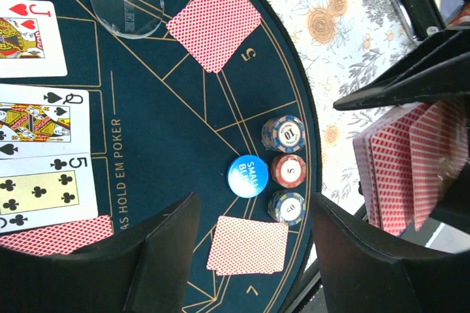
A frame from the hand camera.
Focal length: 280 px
If a scanner read this picture from top to bottom, which of the lead card at (38, 195) or the top card at (23, 53) would get scanned first?
[A] the lead card [B] the top card

[B] the top card

Which side of the image centre has room free of the lead card at (38, 195), right or left?
[A] right [B] left

[A] right

Would pushing the top card at (23, 53) toward the gripper mean moving it rightward in the camera's view?
[A] yes [B] no

[A] yes

If the red-backed card at (61, 238) were shoved to the left across the picture, would it head toward the edge or the middle?
[A] the middle [B] the edge

[B] the edge

